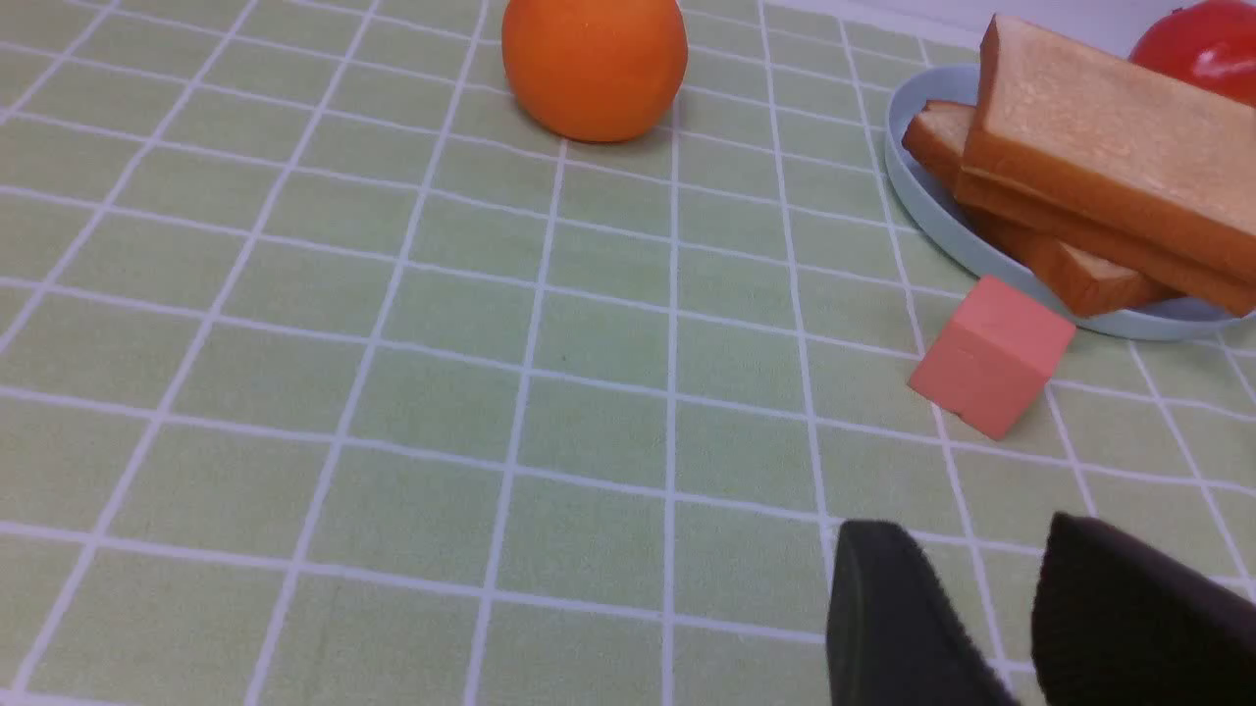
Q1. how wide the coral block is?
A1. To fit around the coral block, the fingers should spread 36mm.

Q2. i need the depth for the coral block
A2. From where the picture was taken, the coral block is about 289mm away.

